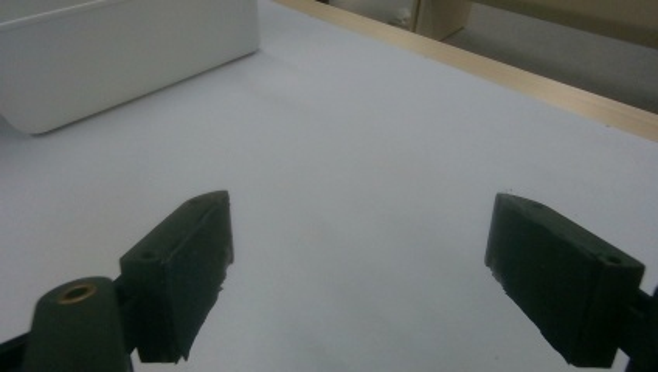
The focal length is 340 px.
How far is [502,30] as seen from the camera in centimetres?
208.9

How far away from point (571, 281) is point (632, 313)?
1.0 centimetres

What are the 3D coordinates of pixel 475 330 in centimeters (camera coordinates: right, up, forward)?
(8.2, -8.1, 18.6)

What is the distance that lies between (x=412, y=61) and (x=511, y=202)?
1.153ft

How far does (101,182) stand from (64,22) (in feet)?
0.440

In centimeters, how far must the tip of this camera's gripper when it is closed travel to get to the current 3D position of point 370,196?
14.5

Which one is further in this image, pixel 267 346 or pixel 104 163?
pixel 104 163

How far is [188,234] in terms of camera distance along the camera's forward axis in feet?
0.237

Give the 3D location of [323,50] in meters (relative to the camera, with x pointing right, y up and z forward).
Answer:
(-0.006, 0.169, 0.421)

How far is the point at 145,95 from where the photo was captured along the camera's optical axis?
34.8 cm

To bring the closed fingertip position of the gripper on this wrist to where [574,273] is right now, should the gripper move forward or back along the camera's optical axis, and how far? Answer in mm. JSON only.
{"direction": "back", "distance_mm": 44}

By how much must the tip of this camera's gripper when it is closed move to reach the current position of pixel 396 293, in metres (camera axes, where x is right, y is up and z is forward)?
(0.032, -0.058, 0.090)

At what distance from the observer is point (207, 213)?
0.081 metres

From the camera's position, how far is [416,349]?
180 mm

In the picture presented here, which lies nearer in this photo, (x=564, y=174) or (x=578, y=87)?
(x=564, y=174)

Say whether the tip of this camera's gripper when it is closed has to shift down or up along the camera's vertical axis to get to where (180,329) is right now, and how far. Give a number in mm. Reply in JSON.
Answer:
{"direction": "down", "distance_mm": 22}

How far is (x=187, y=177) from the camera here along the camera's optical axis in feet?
0.889

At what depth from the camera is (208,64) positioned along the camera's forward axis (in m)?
0.377

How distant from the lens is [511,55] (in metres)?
1.854

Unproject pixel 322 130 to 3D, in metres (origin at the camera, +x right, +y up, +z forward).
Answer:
(-0.006, 0.050, 0.310)

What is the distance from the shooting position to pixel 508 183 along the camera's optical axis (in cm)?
26.2

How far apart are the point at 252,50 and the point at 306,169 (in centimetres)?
21.1

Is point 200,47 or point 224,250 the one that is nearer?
point 224,250

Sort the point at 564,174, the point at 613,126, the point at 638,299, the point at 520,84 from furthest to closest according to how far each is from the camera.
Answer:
1. the point at 520,84
2. the point at 613,126
3. the point at 564,174
4. the point at 638,299

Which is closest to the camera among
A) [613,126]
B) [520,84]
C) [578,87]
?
[613,126]

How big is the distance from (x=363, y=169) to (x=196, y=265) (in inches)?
8.32

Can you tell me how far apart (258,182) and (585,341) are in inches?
9.01
